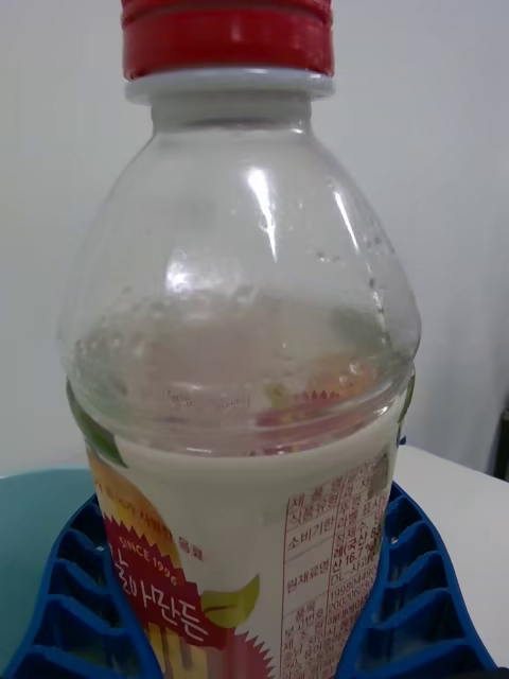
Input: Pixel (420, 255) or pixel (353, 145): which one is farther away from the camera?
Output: pixel (420, 255)
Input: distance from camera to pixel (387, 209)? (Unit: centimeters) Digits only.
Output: 65
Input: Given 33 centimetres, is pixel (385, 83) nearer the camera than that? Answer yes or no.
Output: No
